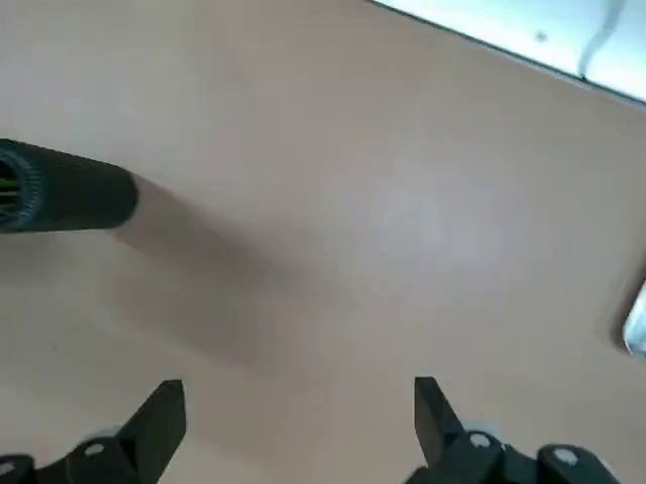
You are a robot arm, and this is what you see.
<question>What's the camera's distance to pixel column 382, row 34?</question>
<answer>21.3 inches</answer>
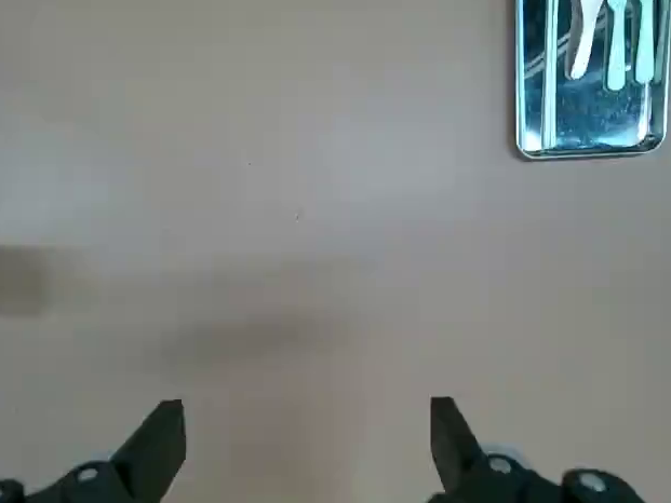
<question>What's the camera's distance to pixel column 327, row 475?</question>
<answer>24.9 inches</answer>
